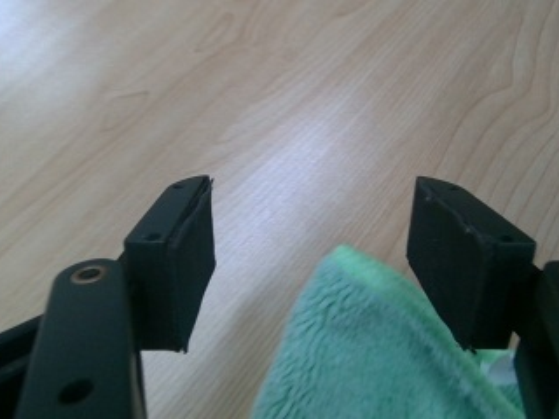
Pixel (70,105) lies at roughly 20.0 centimeters from the camera.
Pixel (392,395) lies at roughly 13.7 centimeters from the camera.
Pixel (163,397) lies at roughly 15.1 centimeters from the camera.
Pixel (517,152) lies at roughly 20.3 centimeters from the camera.
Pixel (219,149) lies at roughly 19.4 centimeters from the camera.
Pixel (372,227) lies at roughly 18.2 centimeters from the camera.
